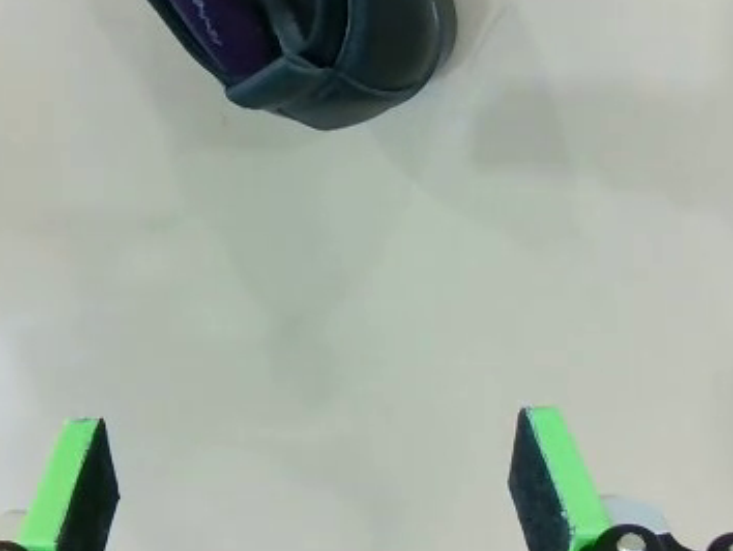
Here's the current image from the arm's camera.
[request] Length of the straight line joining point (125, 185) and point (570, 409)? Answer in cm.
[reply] 23.5 cm
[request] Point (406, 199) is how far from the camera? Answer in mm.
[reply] 303 mm
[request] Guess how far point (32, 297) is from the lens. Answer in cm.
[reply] 42.0 cm
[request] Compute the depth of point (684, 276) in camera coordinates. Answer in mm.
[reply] 269 mm
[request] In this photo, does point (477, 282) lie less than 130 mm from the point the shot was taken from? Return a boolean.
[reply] false
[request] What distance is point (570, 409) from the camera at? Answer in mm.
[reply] 308 mm
